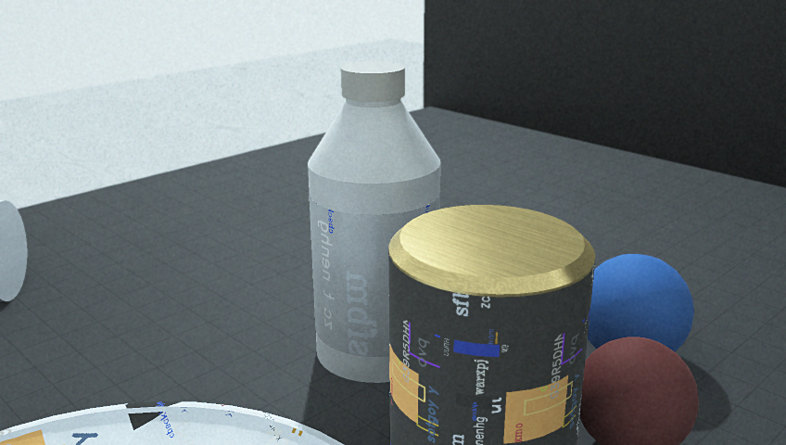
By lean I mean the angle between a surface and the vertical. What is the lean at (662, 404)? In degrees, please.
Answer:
27
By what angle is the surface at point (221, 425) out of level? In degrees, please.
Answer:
32
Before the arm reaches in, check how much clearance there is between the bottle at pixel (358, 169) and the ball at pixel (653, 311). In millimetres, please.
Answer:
72
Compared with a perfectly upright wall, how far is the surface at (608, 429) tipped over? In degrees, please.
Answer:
6
